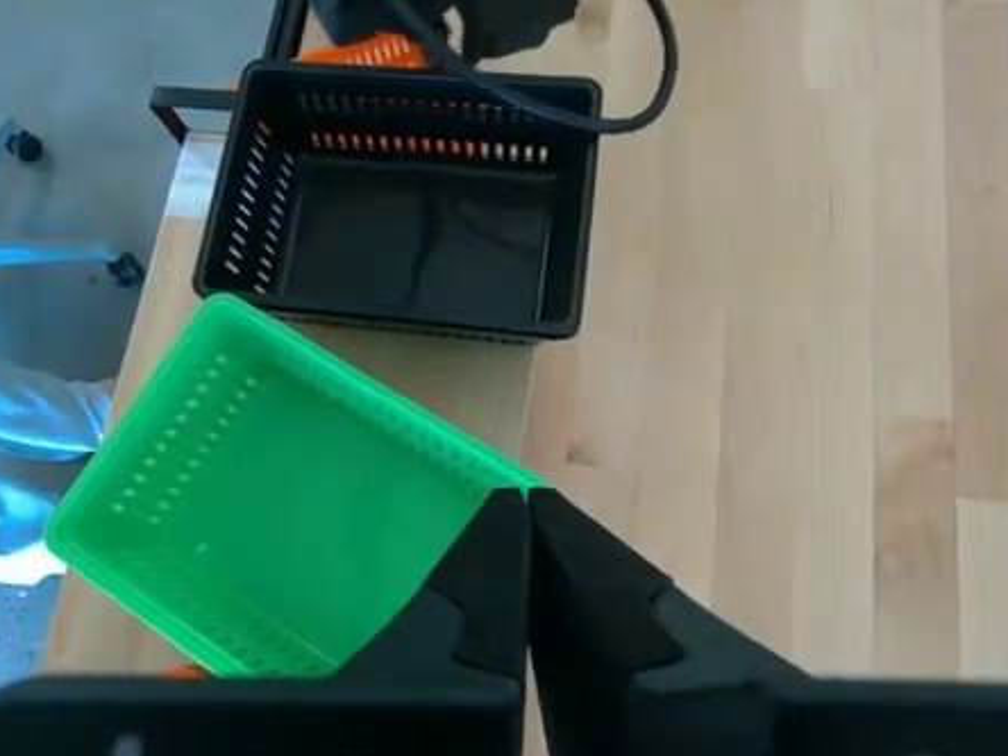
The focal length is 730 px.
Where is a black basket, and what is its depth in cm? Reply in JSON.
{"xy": [405, 210], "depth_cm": 36.3}
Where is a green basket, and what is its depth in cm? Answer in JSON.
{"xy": [273, 500], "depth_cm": 32.4}
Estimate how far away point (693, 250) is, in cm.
50.2
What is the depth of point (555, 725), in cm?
8.0
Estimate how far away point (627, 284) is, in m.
0.500
